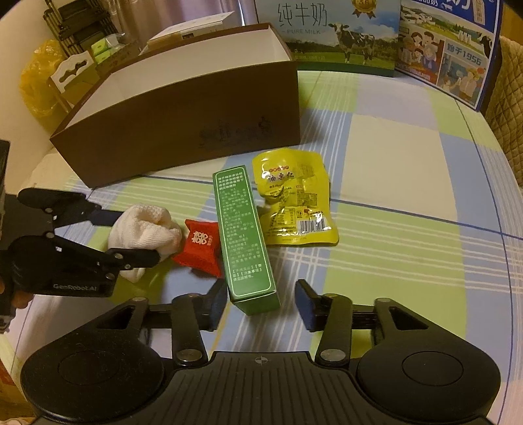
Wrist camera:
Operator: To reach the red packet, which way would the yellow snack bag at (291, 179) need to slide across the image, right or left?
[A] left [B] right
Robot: [A] left
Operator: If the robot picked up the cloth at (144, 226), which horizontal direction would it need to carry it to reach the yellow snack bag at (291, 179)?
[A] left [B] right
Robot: [B] right
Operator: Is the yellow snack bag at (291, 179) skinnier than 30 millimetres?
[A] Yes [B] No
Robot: [B] No
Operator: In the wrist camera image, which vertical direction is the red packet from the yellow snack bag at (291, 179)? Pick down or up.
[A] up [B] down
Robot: [B] down
